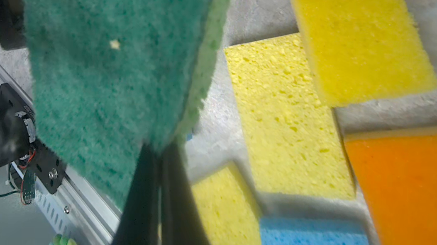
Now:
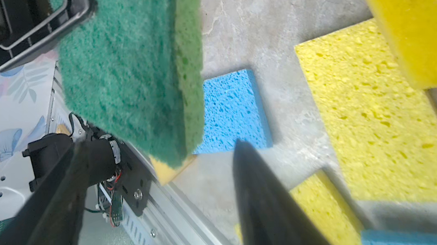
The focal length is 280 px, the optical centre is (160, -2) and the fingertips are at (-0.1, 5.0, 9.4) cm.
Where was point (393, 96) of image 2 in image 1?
[303, 106]
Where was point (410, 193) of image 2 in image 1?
[303, 188]
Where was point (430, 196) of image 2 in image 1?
[318, 191]
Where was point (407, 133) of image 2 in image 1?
[309, 139]
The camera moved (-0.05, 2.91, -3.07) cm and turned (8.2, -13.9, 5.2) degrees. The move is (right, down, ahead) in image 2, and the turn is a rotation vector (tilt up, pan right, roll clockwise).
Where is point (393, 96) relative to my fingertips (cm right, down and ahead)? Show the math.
Match in image 1: (303, 106)
Lens distortion: small
Without the rotation = (303, 106) rotated by (-8.2, 13.9, -5.2) degrees = (434, 161)
Shift in y = 161 - 96 = 65 px
Pixels from centre = 161 - (-2) = 163 px
Depth = (focal length * move down - pixels from centre * move ahead) / shift = (280 * 2.91 - 163 * (-3.07)) / 65 = (814.8 - (-500.41)) / 65 = 1315.21 / 65 = 20.2 cm
Right of the camera ~ 17.0 cm
Down from the camera ~ 6.7 cm
Offset = (right, down, depth) - fingertips = (17.0, 6.7, 20.2) - (-0.1, 5.0, 9.4) = (17.1, 1.7, 10.8) cm
Between the fingers? no
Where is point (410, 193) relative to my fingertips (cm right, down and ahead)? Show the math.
Match in image 1: (303, 188)
Lens distortion: small
Without the rotation = (303, 188) rotated by (-8.2, 13.9, -5.2) degrees = (459, 280)
Shift in y = 280 - 193 = 87 px
Pixels from centre = 280 - (-2) = 282 px
Depth = (focal length * move down - pixels from centre * move ahead) / shift = (280 * 2.91 - 282 * (-3.07)) / 87 = (814.8 - (-865.74)) / 87 = 1680.54 / 87 = 19.3 cm
Right of the camera ~ 17.4 cm
Down from the camera ~ 12.7 cm
Offset = (right, down, depth) - fingertips = (17.4, 12.7, 19.3) - (-0.1, 5.0, 9.4) = (17.5, 7.7, 9.9) cm
Between the fingers? no
